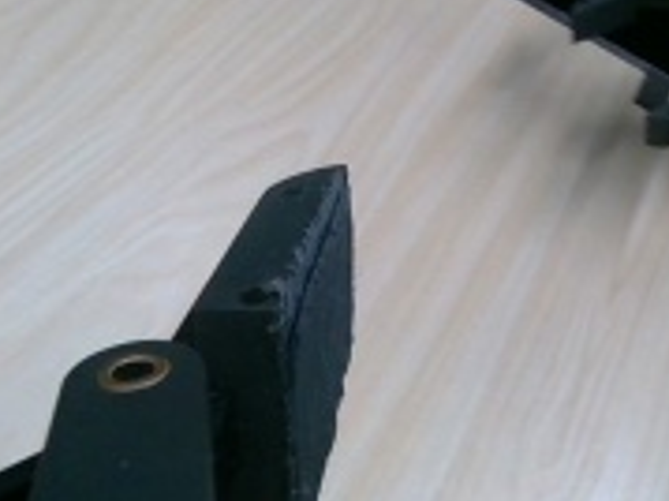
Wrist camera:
### From the camera's point of view, which is nearer: the spot at pixel (551, 394) or the spot at pixel (349, 151)?
The spot at pixel (551, 394).

### Which is nearer in depth, the spot at pixel (196, 271) or the spot at pixel (495, 87)?
The spot at pixel (196, 271).

### Estimate depth: the spot at pixel (427, 334).
About 34.7 centimetres.

### Looking at this photo, what's the depth of the spot at pixel (102, 117)?
About 37.8 centimetres.

### From the viewpoint of this shot, is the spot at pixel (637, 446) under 60 centimetres away? (yes/no)
Yes.

### Can you measure the spot at pixel (102, 117) to the spot at pixel (495, 87)?
About 21.6 centimetres.

### Taking depth into account, what's the distance between the spot at pixel (637, 446) and the spot at pixel (551, 394)?
About 4.3 centimetres.

